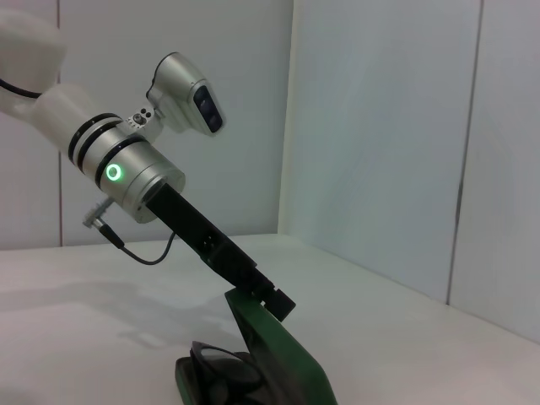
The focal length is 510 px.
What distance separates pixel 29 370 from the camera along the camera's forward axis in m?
0.428

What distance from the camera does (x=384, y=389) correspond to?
44.0 cm

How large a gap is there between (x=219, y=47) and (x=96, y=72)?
20.1 cm

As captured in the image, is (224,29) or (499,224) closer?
(499,224)

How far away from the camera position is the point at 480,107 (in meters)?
0.575

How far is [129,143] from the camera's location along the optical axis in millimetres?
406

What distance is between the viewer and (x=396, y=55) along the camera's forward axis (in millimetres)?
685

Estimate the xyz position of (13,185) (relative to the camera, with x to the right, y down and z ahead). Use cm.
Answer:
(-37.4, -2.7, 73.6)

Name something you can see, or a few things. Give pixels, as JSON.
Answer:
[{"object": "black glasses", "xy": [220, 371]}]

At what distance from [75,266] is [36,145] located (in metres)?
0.187

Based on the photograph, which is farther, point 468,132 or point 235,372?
point 468,132

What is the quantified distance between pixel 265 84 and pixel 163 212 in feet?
1.869

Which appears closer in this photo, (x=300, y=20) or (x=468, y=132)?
(x=468, y=132)

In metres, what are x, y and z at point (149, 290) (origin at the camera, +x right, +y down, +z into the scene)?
(-0.155, 0.107, 0.633)

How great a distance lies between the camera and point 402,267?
70.9 cm

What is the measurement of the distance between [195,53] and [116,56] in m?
0.124

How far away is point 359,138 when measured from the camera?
770mm

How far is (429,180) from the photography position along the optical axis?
649 mm
